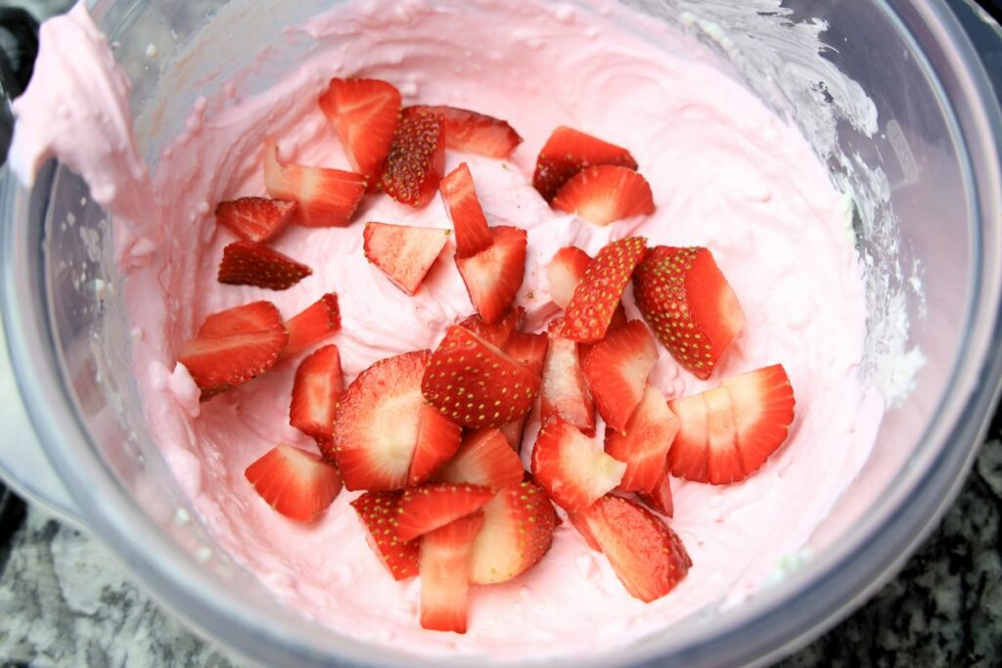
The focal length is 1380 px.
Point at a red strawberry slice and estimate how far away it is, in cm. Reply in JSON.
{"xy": [381, 423], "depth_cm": 28.5}
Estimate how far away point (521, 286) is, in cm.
30.3
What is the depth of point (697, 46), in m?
0.309
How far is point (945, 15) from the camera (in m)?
0.262
